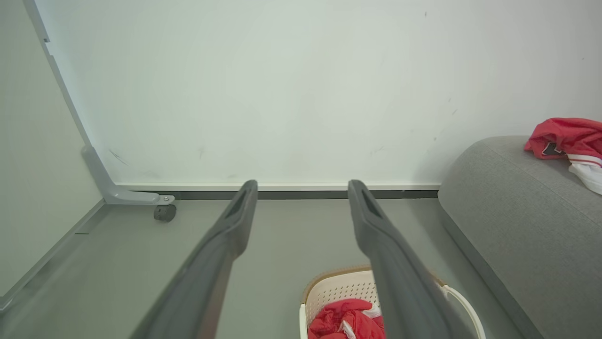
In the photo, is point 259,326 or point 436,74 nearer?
point 259,326

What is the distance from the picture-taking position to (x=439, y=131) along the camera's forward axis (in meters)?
0.710

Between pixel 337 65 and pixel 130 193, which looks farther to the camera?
pixel 130 193

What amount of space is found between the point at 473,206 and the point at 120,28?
0.952 meters

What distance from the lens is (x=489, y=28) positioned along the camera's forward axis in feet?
1.832

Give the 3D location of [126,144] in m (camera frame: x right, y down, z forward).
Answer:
(-0.513, -0.099, 0.642)

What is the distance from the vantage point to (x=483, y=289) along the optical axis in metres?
0.570

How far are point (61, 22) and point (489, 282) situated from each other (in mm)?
1180

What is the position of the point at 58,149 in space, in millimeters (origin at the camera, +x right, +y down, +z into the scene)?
(-576, -68, 499)

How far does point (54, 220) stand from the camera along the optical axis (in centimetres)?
49.3

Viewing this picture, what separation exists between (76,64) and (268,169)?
1.814 feet

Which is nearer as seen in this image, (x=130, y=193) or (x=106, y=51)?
(x=106, y=51)

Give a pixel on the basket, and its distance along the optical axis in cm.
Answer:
(338, 294), 47.3 cm

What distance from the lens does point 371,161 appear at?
2.463 feet

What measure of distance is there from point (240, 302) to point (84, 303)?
13.75 inches

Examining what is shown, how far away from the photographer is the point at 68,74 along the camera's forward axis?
1.710 ft

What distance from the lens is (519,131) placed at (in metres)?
0.735

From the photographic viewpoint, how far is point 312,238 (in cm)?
68.3
